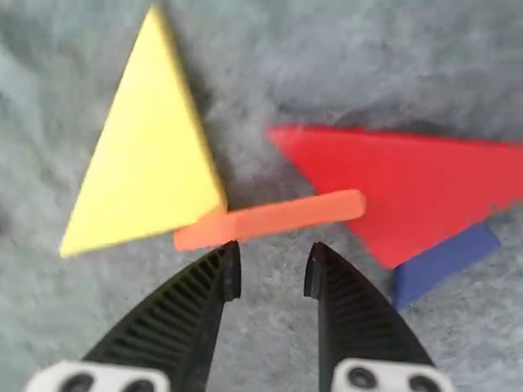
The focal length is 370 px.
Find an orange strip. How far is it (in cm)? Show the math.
Location: (270, 219)
Endpoints: (174, 236), (365, 200)
Apparent size = √((365 - 174)² + (236 - 200)²) = 194 px
Physical size ≈ 7.4 cm
Distance = focal length × physical size / apparent size = 370 × 7.4 / 194 = 14.1 cm
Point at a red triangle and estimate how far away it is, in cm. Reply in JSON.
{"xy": [400, 184], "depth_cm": 12.8}
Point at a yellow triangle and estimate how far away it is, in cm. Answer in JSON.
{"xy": [143, 163], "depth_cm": 12.8}
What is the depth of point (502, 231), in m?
0.145
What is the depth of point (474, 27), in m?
0.112
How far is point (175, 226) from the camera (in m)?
0.139
